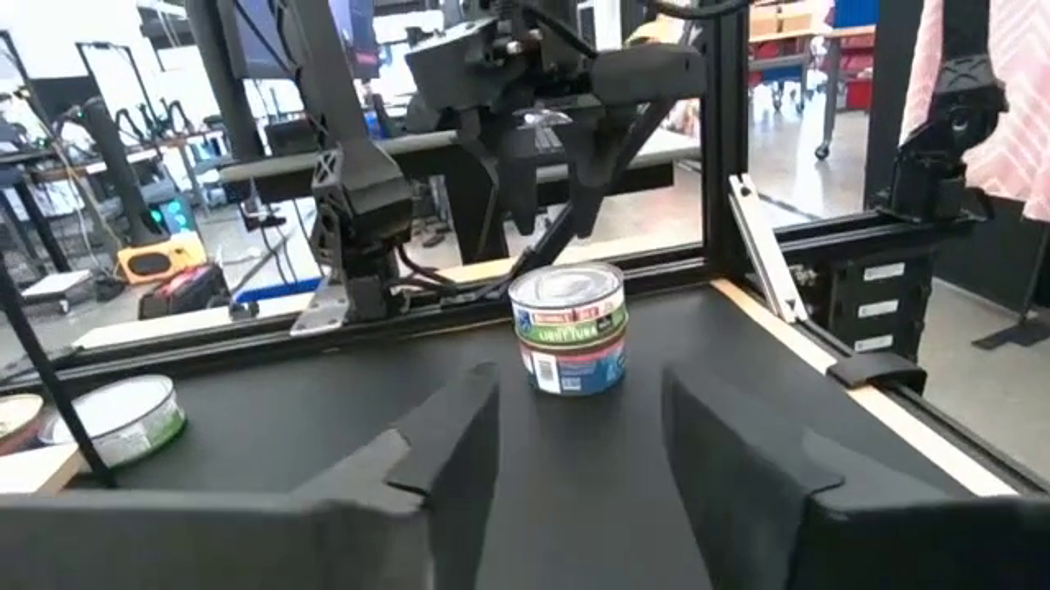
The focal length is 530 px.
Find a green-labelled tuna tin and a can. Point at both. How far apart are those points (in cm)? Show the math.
Green-labelled tuna tin: at (566, 297), depth ≈ 36.9 cm
Can: at (133, 417), depth ≈ 38.6 cm
Gap across the image ≈ 32.9 cm
Depth gap = 38.6 - 36.9 = 1.7 cm
Total distance = sqrt(gap across the image^2 + depth gap^2) = sqrt(32.9^2 + 1.7^2) = 32.9 cm
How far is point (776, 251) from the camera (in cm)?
48.6
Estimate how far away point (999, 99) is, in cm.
47.9
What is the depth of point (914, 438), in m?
0.308
